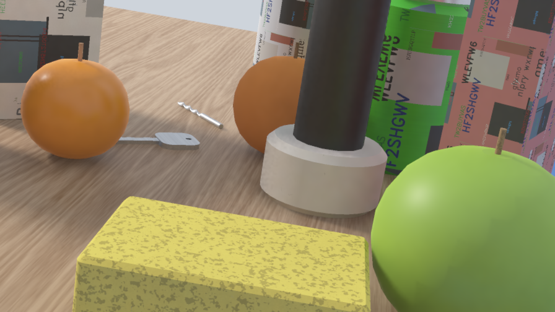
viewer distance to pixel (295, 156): 441 mm.
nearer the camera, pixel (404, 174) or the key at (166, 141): Pixel (404, 174).
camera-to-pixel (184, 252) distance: 297 mm.
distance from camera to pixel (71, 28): 535 mm.
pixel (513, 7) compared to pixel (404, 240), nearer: Pixel (404, 240).
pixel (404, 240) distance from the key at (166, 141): 250 mm.
